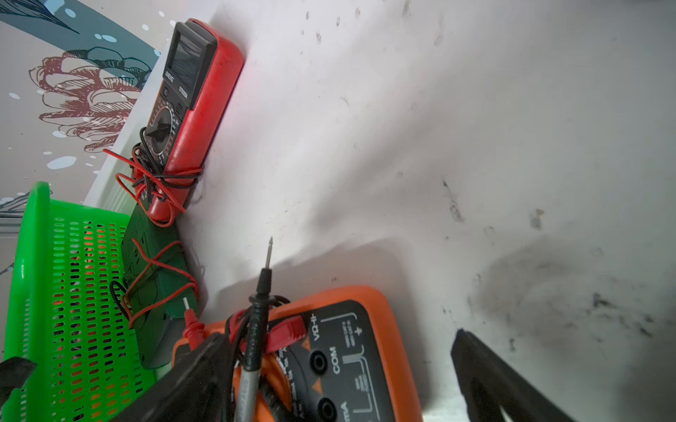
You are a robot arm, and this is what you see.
Q: Closer to the jaws, the green basket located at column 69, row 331 or is it the orange multimeter located at column 341, row 375?
A: the orange multimeter
Q: Does the TCP fall short of the red multimeter located at column 205, row 60 after 30cm along its heading? Reply YES or NO.
A: NO
Q: sideways offset the red multimeter located at column 205, row 60 vs gripper
In centimeters, please. A rough figure will do.
A: left: 12cm
